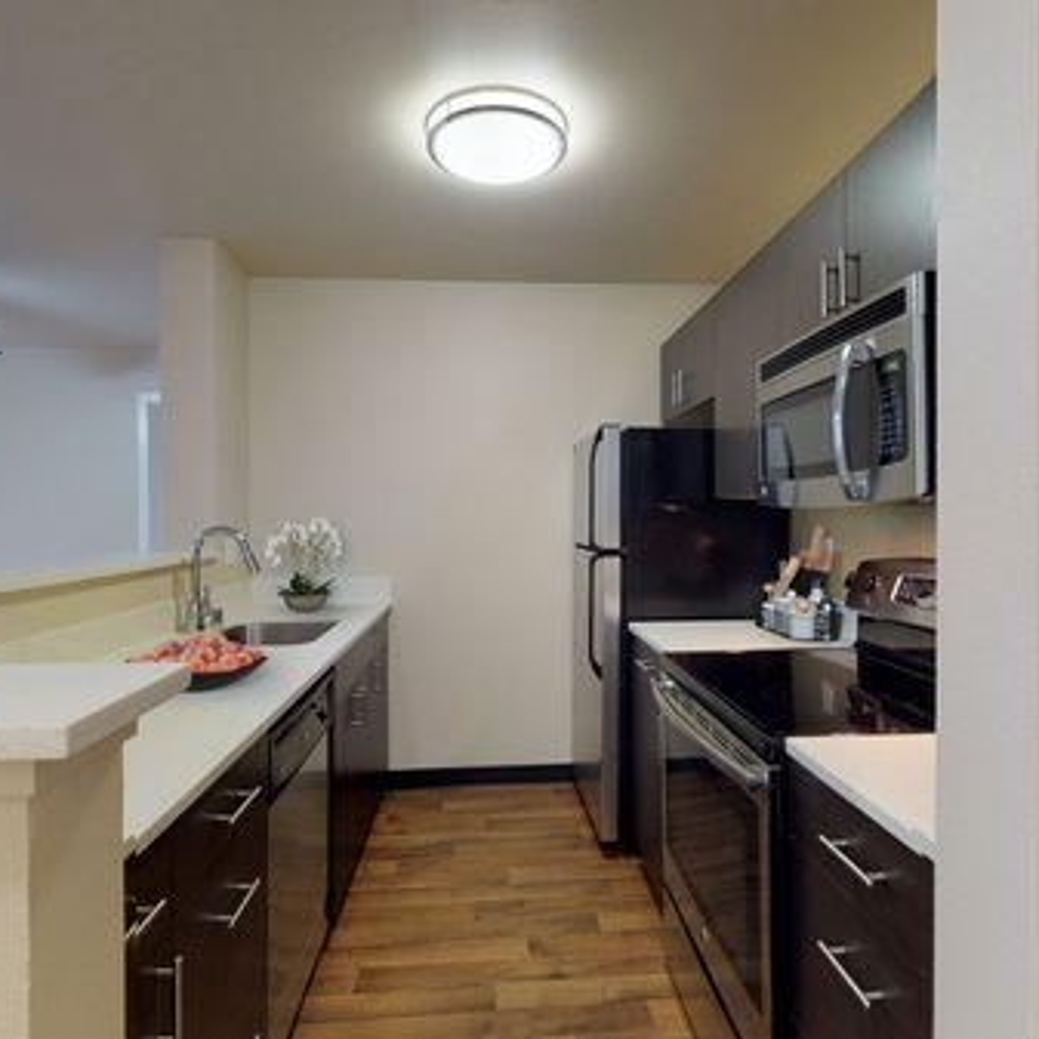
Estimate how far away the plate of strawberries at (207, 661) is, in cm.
188.1
